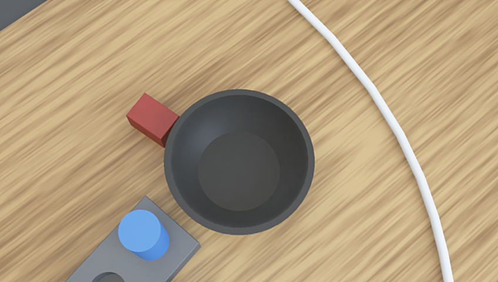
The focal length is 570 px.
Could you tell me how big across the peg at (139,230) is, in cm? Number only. 2.2
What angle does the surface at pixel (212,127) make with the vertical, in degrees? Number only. 43
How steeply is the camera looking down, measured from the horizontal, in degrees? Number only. 72
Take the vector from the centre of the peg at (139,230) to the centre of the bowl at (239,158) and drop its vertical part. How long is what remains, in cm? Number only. 6.9
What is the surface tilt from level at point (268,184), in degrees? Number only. 0
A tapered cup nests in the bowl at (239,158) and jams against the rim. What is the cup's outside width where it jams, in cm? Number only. 8.1
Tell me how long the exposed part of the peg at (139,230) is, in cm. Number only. 4.1
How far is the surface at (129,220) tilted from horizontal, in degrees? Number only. 0
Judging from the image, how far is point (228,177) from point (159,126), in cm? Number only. 5.3
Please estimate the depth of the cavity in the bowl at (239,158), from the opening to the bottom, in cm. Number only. 2.6
